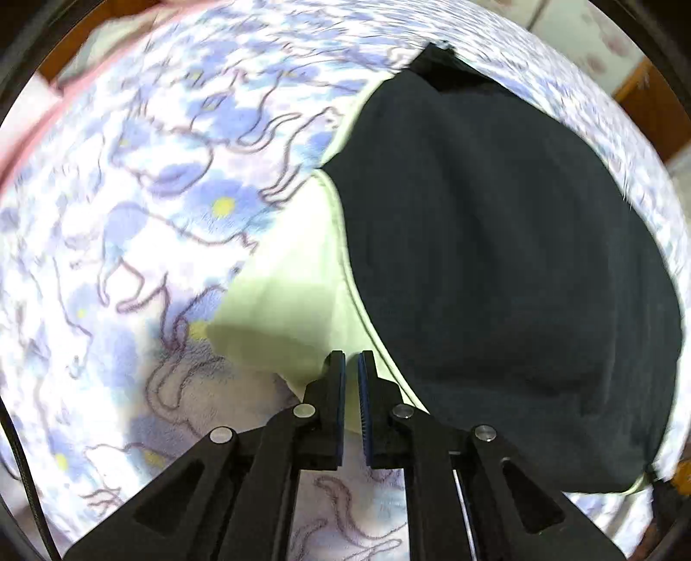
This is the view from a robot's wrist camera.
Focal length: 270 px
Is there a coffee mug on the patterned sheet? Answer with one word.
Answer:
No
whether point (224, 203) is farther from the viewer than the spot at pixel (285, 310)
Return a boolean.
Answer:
True
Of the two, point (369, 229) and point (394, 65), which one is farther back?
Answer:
Point (394, 65).
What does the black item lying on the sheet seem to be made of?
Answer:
It seems to be made of soft fabric.
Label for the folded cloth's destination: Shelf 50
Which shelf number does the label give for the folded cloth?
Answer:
Shelf 50
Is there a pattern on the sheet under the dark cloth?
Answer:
Yes, the sheet has a printed pattern with purple-blue patches and outlined shapes.
